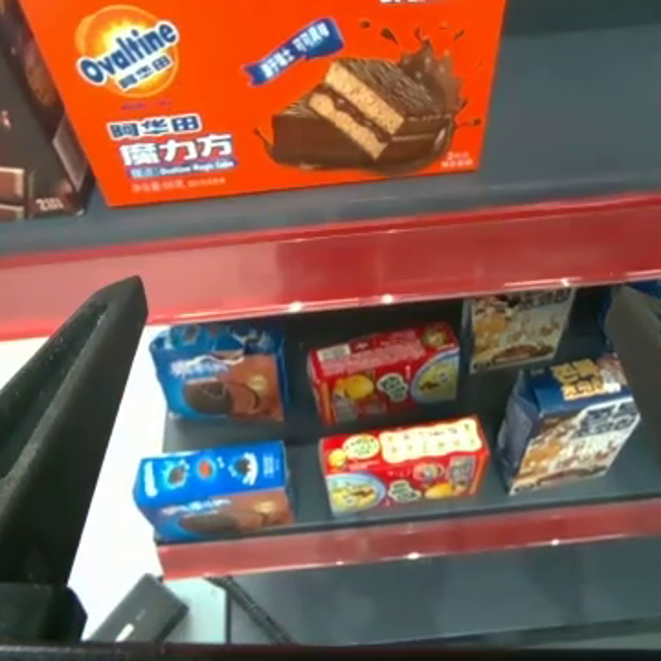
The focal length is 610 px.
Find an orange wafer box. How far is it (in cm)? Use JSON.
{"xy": [248, 94], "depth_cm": 23.4}
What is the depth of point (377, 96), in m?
0.239
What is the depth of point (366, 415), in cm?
63.9
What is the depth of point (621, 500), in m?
0.576
